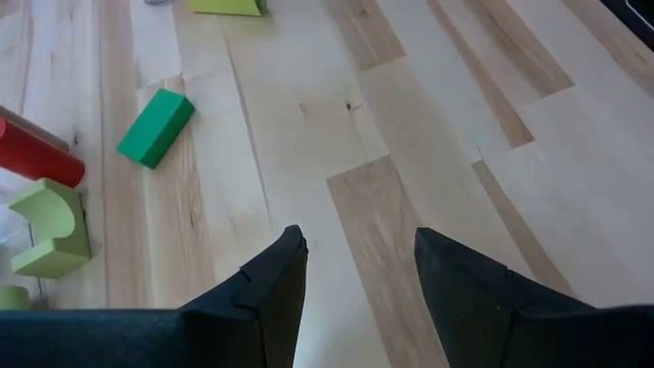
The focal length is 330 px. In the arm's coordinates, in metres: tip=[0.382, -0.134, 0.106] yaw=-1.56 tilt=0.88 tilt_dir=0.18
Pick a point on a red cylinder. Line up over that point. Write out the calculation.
Red cylinder: at (31, 157)
Spot straight below the gripper: (380, 298)
Gap right in the picture: about -0.231 m
Gap up in the picture: about 0.092 m
Picture right, in the arm's axes = (cos(yaw), sin(yaw)) = (cos(-1.56), sin(-1.56)) = (0.011, -1.000)
Picture up, in the arm's axes = (-sin(yaw), cos(yaw)) = (1.000, 0.011)
Move = gap right * picture right + gap up * picture up = -0.231 * (0.011, -1.000) + 0.092 * (1.000, 0.011) = (0.089, 0.232) m
New position = tip + move = (0.382, -0.134) + (0.089, 0.232) = (0.471, 0.098) m
Distance to move = sqrt(0.089^2 + 0.232^2) = 0.248 m
Lined up before moving (within 0.02 m)? 0.248 >= 0.02, so no
